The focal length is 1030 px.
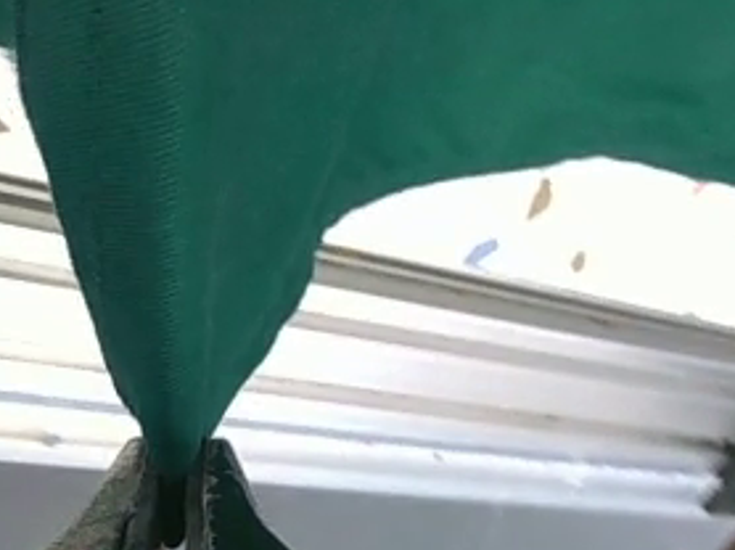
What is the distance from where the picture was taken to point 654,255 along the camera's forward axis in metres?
0.392

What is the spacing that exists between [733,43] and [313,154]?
139mm

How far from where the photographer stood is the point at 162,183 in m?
0.140

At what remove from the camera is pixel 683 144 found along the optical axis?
0.344 meters

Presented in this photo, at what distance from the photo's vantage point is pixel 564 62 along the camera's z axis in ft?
0.987

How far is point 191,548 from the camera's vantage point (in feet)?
0.323

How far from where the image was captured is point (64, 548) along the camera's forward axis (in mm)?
97

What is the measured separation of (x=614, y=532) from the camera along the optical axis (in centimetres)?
51.0

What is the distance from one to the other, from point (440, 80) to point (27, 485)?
7.52 inches

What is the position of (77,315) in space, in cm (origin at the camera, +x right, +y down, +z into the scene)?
(-8.7, 1.2, 30.1)

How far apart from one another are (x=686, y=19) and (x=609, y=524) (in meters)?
0.275

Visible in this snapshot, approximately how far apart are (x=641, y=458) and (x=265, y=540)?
40.1 centimetres

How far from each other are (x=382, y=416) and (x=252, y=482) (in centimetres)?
5.4

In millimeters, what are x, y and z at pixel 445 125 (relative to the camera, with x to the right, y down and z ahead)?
(21, -43, 300)

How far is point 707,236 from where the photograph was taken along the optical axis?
0.396 metres

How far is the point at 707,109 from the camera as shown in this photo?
13.17 inches

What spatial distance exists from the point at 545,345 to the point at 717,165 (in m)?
0.089

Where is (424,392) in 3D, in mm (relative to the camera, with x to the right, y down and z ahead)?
(20, 43, 387)
